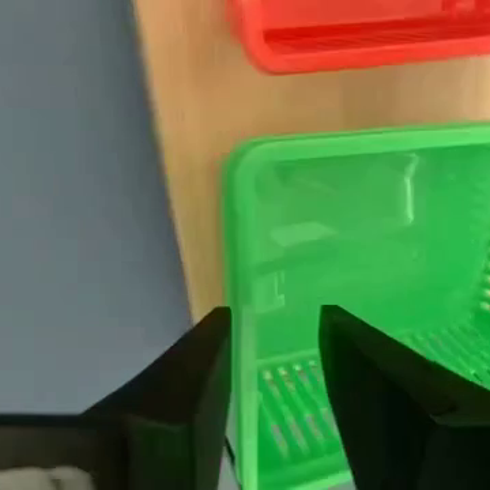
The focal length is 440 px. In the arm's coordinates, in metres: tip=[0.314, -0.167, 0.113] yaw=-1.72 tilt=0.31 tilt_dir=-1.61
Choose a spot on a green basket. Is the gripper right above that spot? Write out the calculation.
Green basket: pixel (434, 259)
Going straight down, the gripper lands at: (207, 244)
Gap right in the picture ~ 0.108 m
Gap up in the picture ~ -0.017 m
Picture right, in the arm's axes = (cos(yaw), sin(yaw)) = (cos(-1.72), sin(-1.72)) = (-0.149, -0.989)
Picture up, in the arm's axes = (-sin(yaw), cos(yaw)) = (0.989, -0.149)
Move = gap right * picture right + gap up * picture up = 0.108 * (-0.149, -0.989) + (-0.017) * (0.989, -0.149) = (-0.033, -0.104) m
New position = tip + move = (0.314, -0.167) + (-0.033, -0.104) = (0.281, -0.271) m
Distance to move = sqrt((-0.033)**2 + (-0.104)**2) = 0.109 m
Lined up (within 0.02 m)? 0.109 >= 0.02, so no
